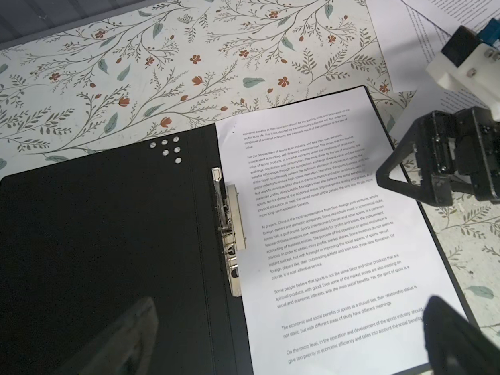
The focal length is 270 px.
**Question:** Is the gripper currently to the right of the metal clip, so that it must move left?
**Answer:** Yes

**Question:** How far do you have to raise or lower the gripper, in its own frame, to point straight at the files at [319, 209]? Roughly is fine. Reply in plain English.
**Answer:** In the gripper's frame, the vertical correction needed to align with the files at [319, 209] is 0.10 m down.

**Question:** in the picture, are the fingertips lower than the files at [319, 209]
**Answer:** Yes.

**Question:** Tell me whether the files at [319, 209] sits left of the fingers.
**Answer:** No

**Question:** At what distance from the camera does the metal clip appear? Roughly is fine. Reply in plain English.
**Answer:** The camera is separated from the metal clip by 0.31 m.

